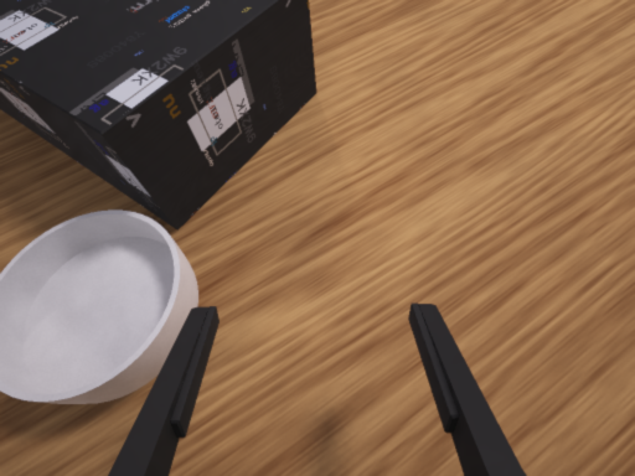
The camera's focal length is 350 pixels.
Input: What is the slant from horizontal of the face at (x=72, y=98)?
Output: roughly 0 degrees
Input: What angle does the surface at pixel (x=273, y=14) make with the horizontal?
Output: roughly 89 degrees
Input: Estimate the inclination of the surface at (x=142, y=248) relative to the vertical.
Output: roughly 90 degrees
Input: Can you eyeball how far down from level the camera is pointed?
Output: roughly 59 degrees
